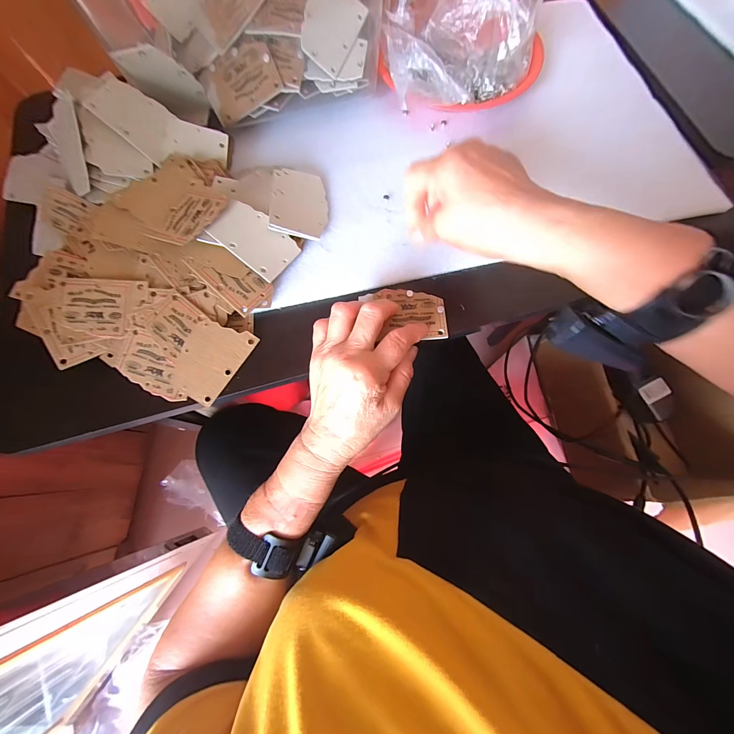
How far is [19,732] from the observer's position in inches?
21.55

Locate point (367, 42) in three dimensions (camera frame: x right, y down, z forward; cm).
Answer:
(0.1, -36.0, 34.9)

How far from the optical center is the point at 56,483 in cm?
70.6

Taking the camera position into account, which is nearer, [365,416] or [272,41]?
[365,416]

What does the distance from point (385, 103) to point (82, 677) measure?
1160 mm

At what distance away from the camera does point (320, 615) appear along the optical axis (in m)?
0.199

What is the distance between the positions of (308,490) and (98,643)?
77.3 cm

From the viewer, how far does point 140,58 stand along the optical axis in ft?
0.979

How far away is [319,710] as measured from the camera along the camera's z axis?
6.32 inches

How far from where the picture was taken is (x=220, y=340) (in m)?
0.300

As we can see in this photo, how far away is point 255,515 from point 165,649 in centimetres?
12.3

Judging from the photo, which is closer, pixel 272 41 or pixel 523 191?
pixel 523 191

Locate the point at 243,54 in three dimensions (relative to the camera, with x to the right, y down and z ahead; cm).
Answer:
(-13.1, -33.2, 33.3)

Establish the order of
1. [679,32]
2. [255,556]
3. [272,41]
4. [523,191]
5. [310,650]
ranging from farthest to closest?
1. [679,32]
2. [272,41]
3. [255,556]
4. [523,191]
5. [310,650]

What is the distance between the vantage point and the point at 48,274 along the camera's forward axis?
0.963 feet

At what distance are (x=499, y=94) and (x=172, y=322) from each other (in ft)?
1.420

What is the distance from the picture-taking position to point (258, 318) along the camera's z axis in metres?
0.318

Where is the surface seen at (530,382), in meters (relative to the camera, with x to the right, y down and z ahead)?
(0.311, 0.030, 0.597)

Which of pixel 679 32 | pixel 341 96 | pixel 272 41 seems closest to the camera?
pixel 272 41

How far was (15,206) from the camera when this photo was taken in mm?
374

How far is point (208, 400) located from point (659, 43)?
0.810m

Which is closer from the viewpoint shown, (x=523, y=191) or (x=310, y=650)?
(x=310, y=650)

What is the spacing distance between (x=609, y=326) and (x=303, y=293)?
0.267m
